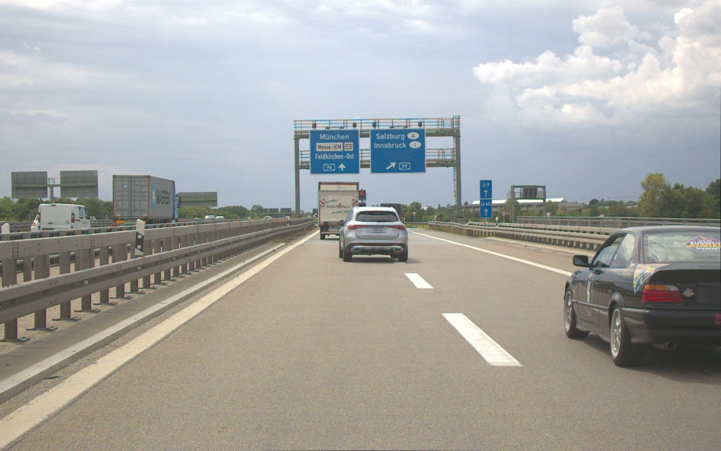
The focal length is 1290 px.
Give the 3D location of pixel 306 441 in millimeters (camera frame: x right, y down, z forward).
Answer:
(-336, 1433, 8446)

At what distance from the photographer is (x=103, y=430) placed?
8.62 meters

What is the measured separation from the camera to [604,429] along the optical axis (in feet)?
28.9

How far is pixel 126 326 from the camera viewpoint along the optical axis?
15.3 meters

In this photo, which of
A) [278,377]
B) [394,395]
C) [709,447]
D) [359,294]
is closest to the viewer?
[709,447]

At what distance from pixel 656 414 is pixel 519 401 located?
1.07 metres

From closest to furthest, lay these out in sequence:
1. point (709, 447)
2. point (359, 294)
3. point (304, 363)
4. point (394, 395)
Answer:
point (709, 447) → point (394, 395) → point (304, 363) → point (359, 294)

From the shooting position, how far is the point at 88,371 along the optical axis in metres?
11.6

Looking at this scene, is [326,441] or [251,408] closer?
[326,441]

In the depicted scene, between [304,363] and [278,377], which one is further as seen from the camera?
[304,363]

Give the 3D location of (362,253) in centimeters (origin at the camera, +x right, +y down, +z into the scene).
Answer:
(12, 93, 3669)

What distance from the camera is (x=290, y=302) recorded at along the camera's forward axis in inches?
789

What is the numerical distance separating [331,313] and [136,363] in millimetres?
6078

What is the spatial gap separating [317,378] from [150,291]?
34.0 ft

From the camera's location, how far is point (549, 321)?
17064mm

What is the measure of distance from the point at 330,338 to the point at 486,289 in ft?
30.4

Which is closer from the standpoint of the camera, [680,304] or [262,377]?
[680,304]

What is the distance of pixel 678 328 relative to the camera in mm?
10758

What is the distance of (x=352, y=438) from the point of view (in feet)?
27.5

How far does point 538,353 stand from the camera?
526 inches

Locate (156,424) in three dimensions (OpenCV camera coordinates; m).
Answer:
(-1.41, 1.41, 8.98)

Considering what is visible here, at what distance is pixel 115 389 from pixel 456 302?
1017 cm

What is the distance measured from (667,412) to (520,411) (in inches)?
43.8
